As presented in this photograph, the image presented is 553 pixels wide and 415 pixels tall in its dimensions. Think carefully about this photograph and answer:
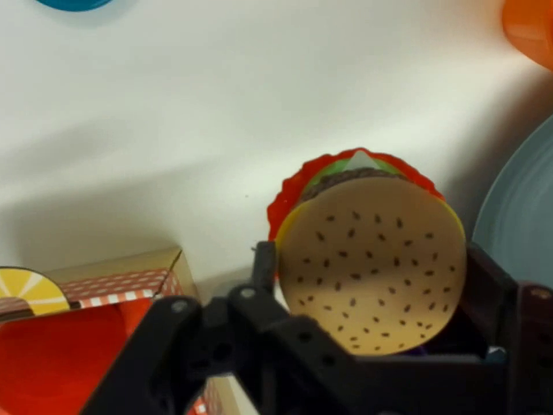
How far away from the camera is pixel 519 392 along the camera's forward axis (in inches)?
2.94

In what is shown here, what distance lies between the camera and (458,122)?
290 millimetres

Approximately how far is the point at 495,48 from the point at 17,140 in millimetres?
338

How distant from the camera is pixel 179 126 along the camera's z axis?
302 mm

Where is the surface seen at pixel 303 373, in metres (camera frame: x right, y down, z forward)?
(0.005, 0.033, 0.084)

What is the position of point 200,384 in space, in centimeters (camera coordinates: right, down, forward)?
(-2.1, 4.9, 11.8)

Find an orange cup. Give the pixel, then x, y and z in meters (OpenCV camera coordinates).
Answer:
[536, 34], at (0.133, -0.088, 0.215)

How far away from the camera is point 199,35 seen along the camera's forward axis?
0.914ft

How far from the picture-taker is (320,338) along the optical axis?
0.308 ft

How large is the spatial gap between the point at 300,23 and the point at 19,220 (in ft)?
0.863

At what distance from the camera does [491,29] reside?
0.267 metres

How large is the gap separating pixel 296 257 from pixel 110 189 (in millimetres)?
227

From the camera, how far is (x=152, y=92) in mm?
295

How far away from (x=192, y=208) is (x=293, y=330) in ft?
0.790

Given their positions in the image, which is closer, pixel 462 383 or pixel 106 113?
pixel 462 383

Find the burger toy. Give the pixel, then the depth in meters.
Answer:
[368,253], 0.136 meters

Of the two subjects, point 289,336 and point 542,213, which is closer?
point 289,336

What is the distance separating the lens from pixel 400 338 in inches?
5.65

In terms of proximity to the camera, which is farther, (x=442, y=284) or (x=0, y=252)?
(x=0, y=252)
